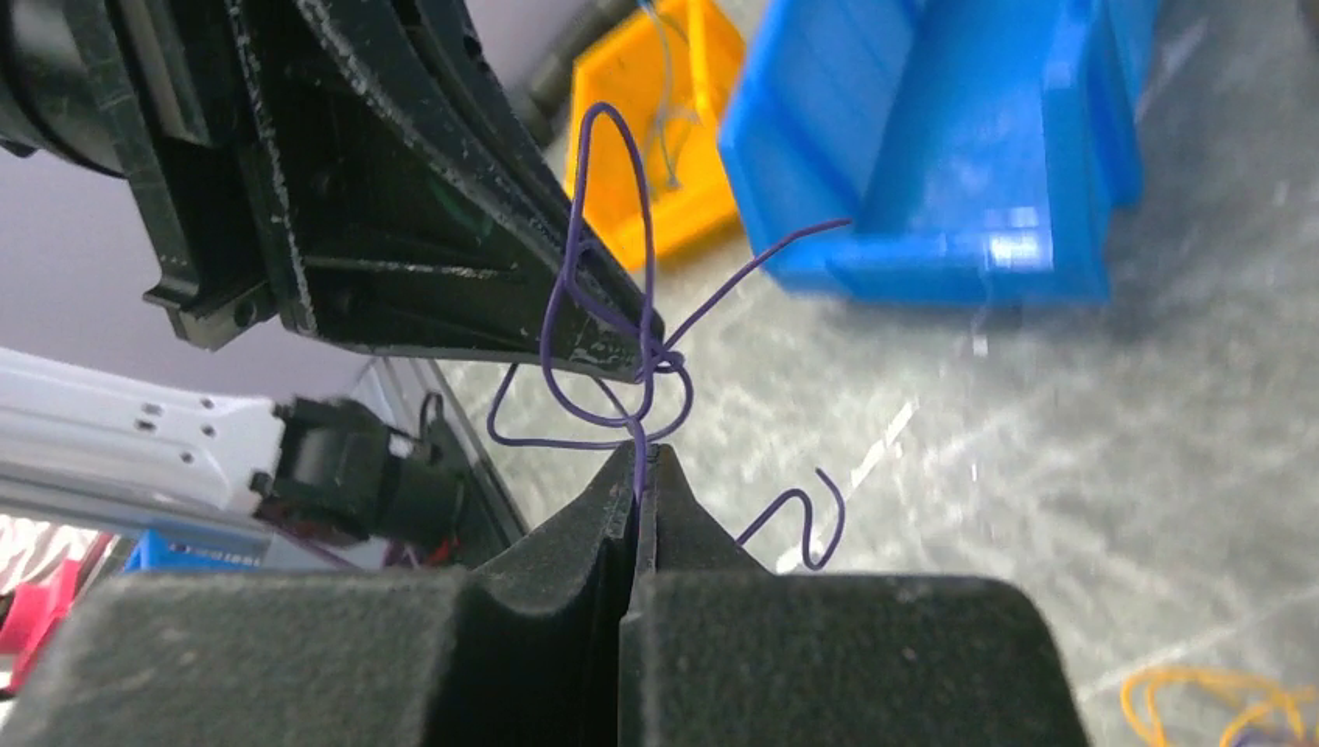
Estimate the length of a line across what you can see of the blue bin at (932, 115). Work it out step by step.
True span ~ 17.5 cm
Opposite edges: (720, 152), (1139, 152)
Span in the image = 1139 - 720 = 419 px
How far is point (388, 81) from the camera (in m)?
0.127
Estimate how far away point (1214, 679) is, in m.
0.219
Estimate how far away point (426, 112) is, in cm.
13.3
